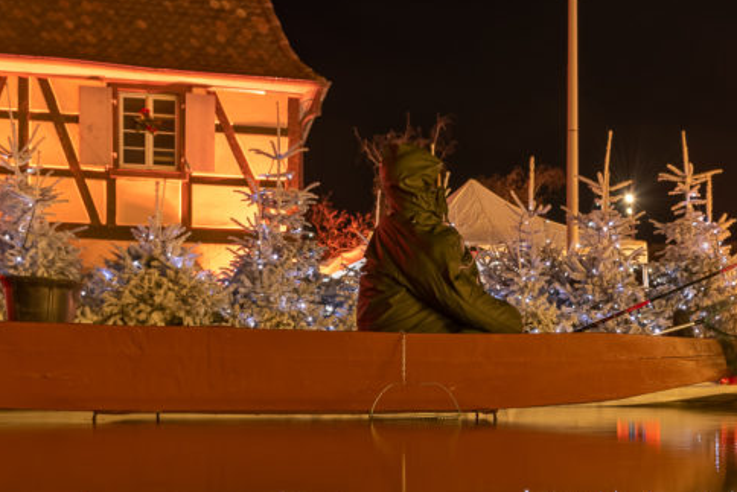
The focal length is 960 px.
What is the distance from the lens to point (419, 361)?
6.84 metres

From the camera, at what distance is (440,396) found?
699 cm

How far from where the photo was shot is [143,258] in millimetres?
11986

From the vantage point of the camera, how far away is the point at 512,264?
12.8 meters

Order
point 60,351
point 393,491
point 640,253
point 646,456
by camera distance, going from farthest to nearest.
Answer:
point 640,253 > point 60,351 > point 646,456 > point 393,491

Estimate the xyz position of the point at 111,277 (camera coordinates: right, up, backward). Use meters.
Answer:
(-3.09, -0.42, -12.02)

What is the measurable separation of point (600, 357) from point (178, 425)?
10.3ft

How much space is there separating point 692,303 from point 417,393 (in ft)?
20.8

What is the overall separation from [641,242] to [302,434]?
38.1ft

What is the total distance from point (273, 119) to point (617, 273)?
8.43m

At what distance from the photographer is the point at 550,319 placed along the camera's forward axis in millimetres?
11265

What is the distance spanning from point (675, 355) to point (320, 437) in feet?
10.1

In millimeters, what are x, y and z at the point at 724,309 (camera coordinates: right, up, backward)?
(4432, -787, -11613)

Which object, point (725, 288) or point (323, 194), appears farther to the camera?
point (323, 194)

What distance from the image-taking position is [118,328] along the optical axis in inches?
259

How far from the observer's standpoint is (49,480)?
3.74 meters

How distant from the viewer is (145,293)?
1056 cm

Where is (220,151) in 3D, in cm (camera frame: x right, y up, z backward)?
(-267, 167, -1816)

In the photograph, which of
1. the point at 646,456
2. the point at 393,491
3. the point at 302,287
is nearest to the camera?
the point at 393,491

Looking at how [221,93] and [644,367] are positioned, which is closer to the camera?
[644,367]

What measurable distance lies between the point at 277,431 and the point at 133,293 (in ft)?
15.4

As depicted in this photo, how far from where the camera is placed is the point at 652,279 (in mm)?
12864

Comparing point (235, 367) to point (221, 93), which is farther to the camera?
point (221, 93)
